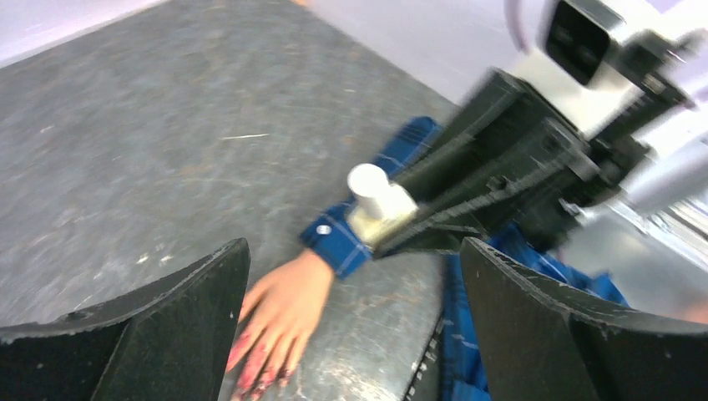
The blue plaid sleeve near (328, 237) sits on which side of the fingers, left or right?
I'd say left.
In the direction the gripper is pointing, how far off is the blue plaid sleeve near (328, 237)?
Approximately 6.9 inches.
